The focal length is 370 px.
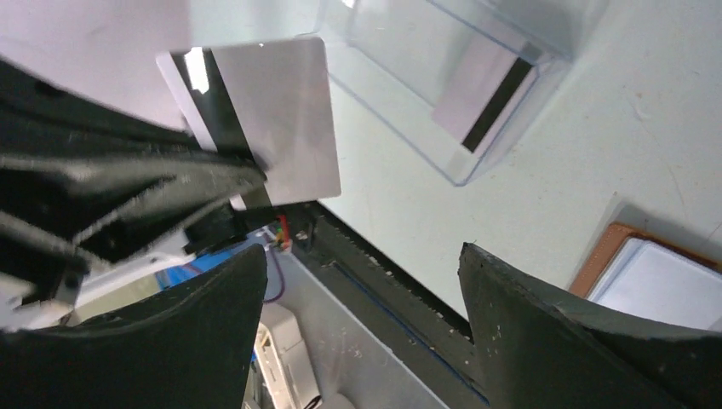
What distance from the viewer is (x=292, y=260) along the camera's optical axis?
605mm

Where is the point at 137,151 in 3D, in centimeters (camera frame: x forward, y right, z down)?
(13.6, -8.5, -2.1)

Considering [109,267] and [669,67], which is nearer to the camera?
[109,267]

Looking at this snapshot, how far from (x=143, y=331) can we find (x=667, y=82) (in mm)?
274

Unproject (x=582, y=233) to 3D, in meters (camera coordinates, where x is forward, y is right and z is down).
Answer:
(0.270, 0.163, 0.020)

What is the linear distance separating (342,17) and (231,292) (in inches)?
12.94

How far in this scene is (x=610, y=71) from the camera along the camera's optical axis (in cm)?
22.5

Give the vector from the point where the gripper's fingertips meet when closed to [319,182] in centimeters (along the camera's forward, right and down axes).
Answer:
(2.2, -2.0, -2.8)

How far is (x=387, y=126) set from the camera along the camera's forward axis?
1.203ft

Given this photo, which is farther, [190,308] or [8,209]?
[8,209]

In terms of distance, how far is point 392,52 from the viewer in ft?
1.090

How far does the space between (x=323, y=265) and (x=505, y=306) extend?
453 millimetres

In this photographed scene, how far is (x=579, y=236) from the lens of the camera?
0.273m

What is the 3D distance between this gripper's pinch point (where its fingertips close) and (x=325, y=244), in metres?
0.375

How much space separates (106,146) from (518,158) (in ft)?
0.867

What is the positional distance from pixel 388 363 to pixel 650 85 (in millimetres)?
438

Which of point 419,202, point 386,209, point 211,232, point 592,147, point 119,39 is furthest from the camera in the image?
point 119,39

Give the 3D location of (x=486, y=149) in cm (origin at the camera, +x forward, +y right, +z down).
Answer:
(28.2, 9.4, -4.4)

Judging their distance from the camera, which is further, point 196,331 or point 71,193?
point 71,193

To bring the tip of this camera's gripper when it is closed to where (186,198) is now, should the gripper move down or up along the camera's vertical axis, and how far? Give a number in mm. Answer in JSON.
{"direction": "up", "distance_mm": 20}

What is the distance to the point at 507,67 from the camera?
0.251 m

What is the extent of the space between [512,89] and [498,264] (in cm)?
18.1

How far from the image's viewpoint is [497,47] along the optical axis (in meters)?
0.256

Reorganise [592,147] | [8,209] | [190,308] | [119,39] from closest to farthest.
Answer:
[190,308] < [8,209] < [592,147] < [119,39]

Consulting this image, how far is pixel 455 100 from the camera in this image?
0.288 m

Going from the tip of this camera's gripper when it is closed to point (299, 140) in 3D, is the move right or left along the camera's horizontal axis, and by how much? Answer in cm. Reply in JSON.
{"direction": "left", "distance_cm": 2.6}

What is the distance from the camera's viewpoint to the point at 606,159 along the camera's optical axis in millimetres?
243
